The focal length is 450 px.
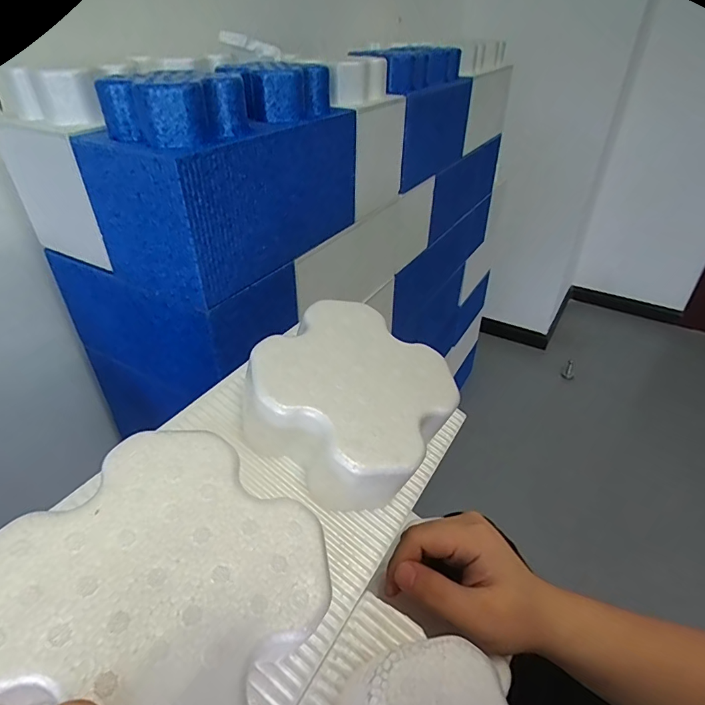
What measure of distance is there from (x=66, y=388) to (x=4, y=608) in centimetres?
64.3

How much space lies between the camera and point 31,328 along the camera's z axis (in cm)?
64.3

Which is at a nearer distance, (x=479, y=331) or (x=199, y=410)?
(x=199, y=410)

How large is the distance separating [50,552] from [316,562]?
0.341 feet

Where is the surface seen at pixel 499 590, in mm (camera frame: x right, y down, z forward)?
(96, 155, 296)

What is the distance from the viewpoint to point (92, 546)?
0.581 ft

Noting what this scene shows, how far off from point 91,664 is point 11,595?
0.124ft

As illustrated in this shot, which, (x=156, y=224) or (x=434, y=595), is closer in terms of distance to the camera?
(x=434, y=595)

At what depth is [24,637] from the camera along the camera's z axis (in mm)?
154

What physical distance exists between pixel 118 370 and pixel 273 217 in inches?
13.58

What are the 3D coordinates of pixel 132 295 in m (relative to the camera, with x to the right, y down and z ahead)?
(-0.258, -0.067, 0.532)

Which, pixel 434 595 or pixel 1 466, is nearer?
pixel 434 595

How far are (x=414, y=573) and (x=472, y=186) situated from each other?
1.036 m

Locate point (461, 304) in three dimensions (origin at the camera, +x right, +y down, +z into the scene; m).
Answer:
(0.337, -0.150, 1.403)

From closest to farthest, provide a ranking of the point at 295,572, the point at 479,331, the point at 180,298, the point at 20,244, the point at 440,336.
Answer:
1. the point at 295,572
2. the point at 180,298
3. the point at 20,244
4. the point at 440,336
5. the point at 479,331

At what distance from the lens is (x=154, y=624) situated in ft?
0.548

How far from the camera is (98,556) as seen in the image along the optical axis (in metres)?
0.175

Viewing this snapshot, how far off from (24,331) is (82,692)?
0.630 metres

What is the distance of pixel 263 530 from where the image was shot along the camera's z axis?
0.663 ft

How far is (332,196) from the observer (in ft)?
2.000

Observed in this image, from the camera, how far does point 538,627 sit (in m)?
0.302

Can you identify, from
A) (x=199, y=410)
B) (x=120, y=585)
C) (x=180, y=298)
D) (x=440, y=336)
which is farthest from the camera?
(x=440, y=336)

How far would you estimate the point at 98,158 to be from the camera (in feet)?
1.409
